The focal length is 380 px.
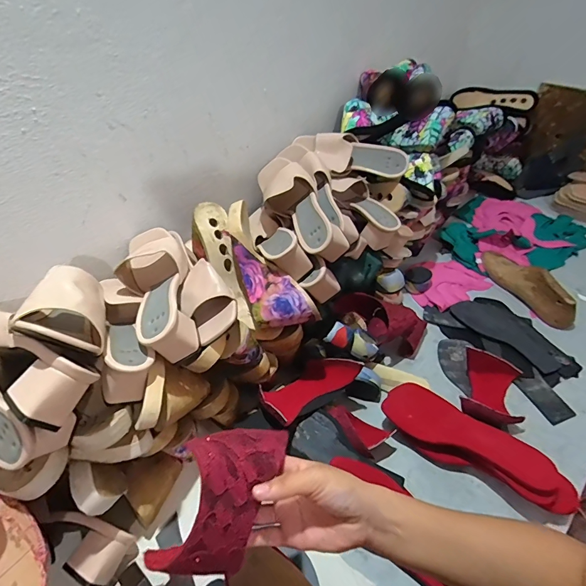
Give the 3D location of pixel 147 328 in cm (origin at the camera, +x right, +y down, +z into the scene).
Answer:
(-17.8, 4.3, 46.1)

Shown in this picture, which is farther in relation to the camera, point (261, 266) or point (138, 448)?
point (261, 266)

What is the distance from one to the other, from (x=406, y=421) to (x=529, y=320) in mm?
391

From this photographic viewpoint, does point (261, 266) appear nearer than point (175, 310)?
No

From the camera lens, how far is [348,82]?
841 millimetres

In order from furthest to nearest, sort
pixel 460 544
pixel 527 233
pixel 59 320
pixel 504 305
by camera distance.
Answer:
1. pixel 527 233
2. pixel 504 305
3. pixel 59 320
4. pixel 460 544

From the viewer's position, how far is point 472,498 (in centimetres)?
54.6

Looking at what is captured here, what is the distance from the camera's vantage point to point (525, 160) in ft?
3.815

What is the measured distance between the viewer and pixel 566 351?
72.0 centimetres

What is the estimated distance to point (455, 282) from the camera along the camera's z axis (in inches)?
34.36

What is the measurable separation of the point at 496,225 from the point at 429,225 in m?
0.250

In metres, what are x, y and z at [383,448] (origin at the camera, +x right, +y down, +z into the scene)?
(0.147, 0.254, 0.616)

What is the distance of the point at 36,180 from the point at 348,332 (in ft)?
1.648

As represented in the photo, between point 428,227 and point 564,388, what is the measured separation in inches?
17.43

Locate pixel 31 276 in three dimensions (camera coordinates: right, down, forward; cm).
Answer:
(-36.2, -2.3, 52.4)

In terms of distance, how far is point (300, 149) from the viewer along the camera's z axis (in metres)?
0.739

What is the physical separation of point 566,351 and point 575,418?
0.149 metres

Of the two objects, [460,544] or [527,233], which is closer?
[460,544]

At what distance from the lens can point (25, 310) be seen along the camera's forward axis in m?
0.380

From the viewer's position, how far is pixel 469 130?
0.959 metres

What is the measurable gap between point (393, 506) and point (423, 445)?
0.276 meters

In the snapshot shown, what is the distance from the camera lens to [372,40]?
1312mm

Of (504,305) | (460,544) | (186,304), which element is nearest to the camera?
(460,544)
